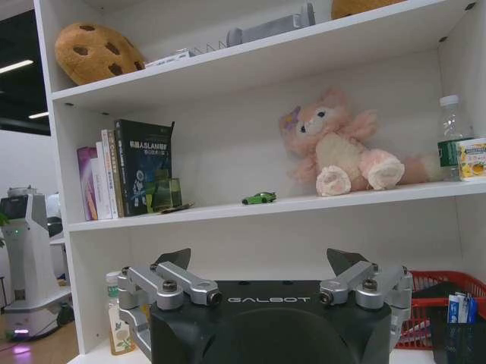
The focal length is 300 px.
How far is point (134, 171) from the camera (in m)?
0.806
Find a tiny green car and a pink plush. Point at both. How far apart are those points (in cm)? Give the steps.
Tiny green car: at (259, 199), depth ≈ 67.7 cm
Pink plush: at (337, 148), depth ≈ 70.0 cm
Difference in the image plane ≈ 22.0 cm
Depth difference = 70.0 - 67.7 = 2.3 cm
Straight-line distance = √(difference in the image plane² + depth difference²) = √(22.0² + 2.3²) = 22.1 cm
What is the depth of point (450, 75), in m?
0.677
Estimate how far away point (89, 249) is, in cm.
83.4
